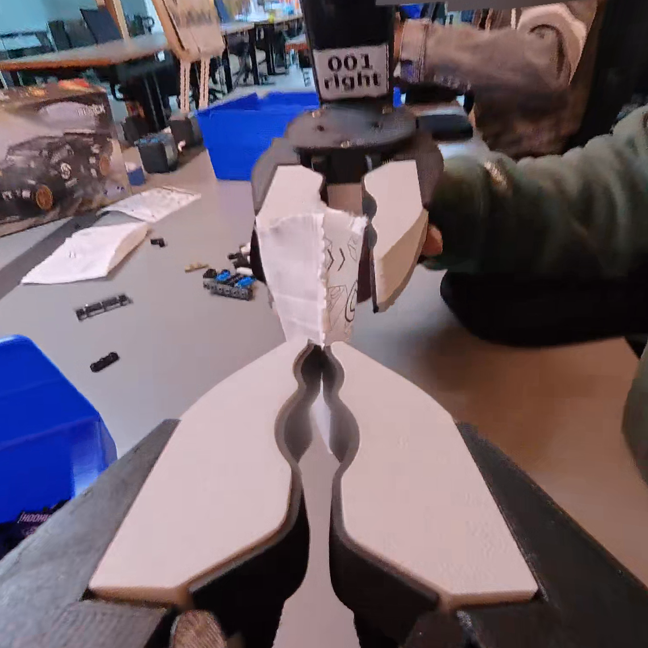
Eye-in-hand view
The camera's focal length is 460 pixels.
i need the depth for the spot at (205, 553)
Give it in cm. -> Approximately 6.4 cm.
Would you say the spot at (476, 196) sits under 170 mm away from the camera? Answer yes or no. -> No.
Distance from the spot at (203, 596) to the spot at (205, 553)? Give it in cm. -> Approximately 0.6 cm.
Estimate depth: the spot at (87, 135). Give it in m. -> Approximately 0.641 m.
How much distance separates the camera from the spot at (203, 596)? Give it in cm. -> Approximately 5.8 cm.
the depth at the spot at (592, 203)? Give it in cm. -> Approximately 33.0 cm.
